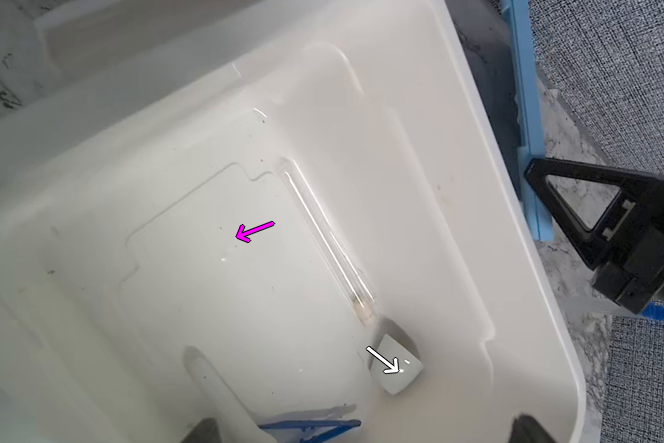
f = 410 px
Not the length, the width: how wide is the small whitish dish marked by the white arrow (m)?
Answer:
0.041 meters.
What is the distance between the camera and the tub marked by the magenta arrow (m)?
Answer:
0.314 meters.
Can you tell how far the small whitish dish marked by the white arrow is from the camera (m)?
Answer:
0.376 meters.
